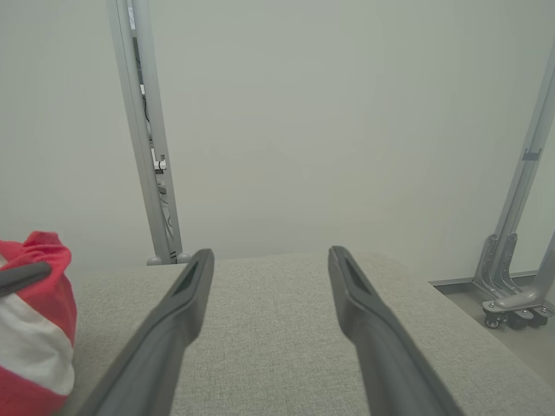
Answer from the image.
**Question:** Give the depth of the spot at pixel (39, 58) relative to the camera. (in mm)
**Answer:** Maybe 547 mm.

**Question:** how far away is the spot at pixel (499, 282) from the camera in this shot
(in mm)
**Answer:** It's roughly 852 mm from the lens.

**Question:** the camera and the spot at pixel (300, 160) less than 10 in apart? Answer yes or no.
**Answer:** No

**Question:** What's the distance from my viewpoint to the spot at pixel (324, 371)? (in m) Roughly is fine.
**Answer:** 0.25 m from the camera.

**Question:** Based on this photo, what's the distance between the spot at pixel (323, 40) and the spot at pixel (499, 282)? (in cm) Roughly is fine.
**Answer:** I get 84 cm.

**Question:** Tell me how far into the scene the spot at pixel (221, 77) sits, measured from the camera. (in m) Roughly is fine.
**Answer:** About 0.62 m from the camera.

